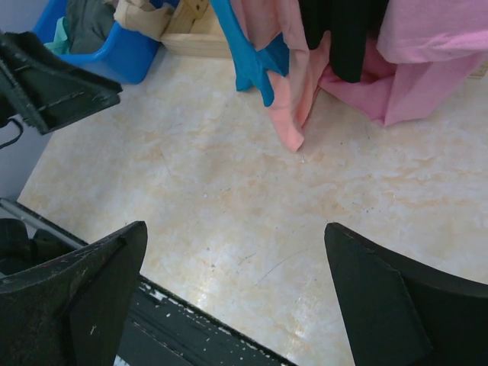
What lateral offset do the fingertips have to make up to be aligned with the pink garment at x=393, y=93?
right 18.7 centimeters
Tell me the distance from the viewpoint to the pink garment at x=393, y=93.
36.1 centimeters
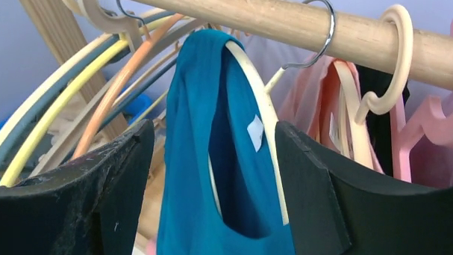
What lateral offset do the fingertips have to make up to be aligned with the white label at x=255, y=128?
right 3.2 centimeters
Tell me the distance from the viewpoint to the white label at x=255, y=128.
25.6 centimeters
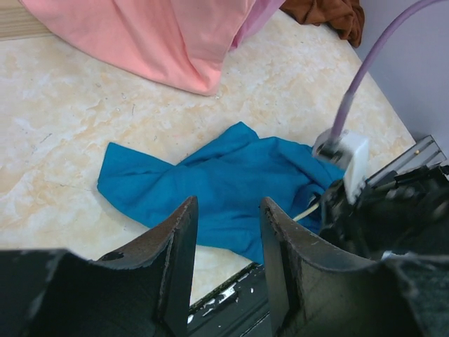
What lateral offset do the fingertips have to make up to be aligned with the pink garment at x=173, y=42?
left 9.1 centimeters
Tell me the distance from the viewpoint to the pink garment at x=173, y=42.
43.1 centimeters
